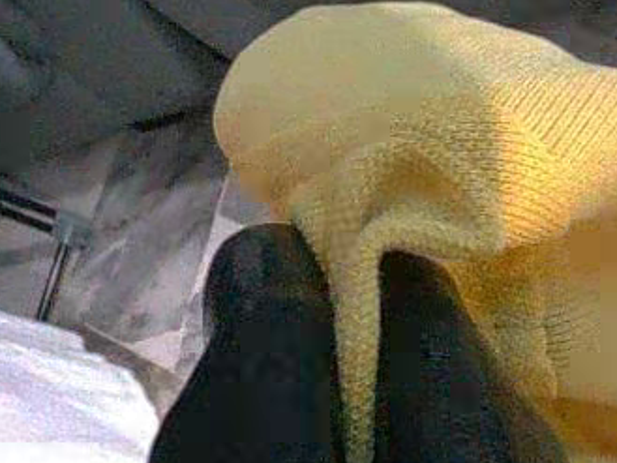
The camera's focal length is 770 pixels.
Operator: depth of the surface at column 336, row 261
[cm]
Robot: roughly 7.6 cm
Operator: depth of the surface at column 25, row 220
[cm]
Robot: roughly 121.4 cm
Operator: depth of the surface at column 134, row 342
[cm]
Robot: roughly 112.6 cm
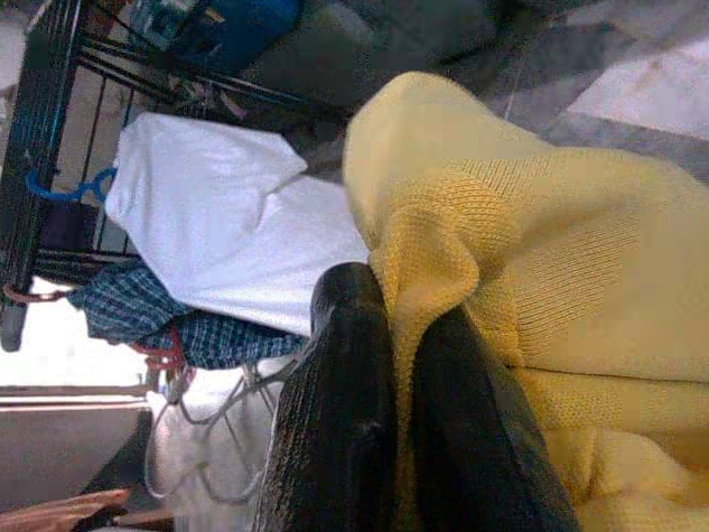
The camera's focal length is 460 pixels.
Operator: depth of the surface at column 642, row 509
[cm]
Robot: roughly 7.2 cm
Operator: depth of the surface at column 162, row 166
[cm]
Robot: roughly 66.0 cm
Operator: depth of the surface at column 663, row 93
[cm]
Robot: roughly 75.1 cm
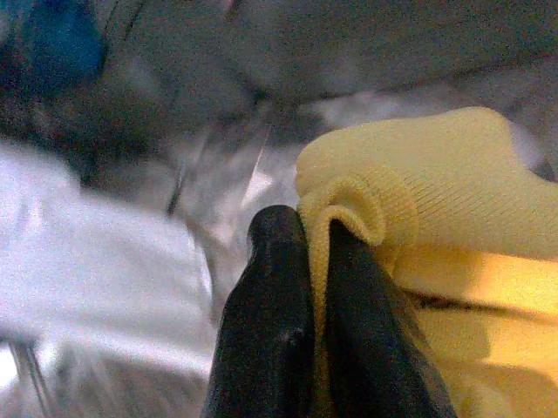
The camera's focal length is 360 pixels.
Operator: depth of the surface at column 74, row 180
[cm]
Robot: roughly 76.3 cm
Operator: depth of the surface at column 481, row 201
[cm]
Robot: roughly 8.4 cm
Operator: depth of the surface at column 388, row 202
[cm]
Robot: roughly 7.8 cm
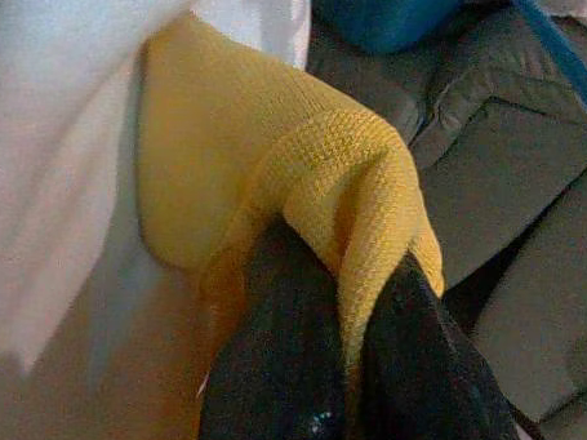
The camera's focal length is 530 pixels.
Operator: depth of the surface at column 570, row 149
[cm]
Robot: roughly 59.2 cm
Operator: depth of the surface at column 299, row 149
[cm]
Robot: roughly 7.5 cm
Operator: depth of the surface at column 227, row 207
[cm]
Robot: roughly 9.3 cm
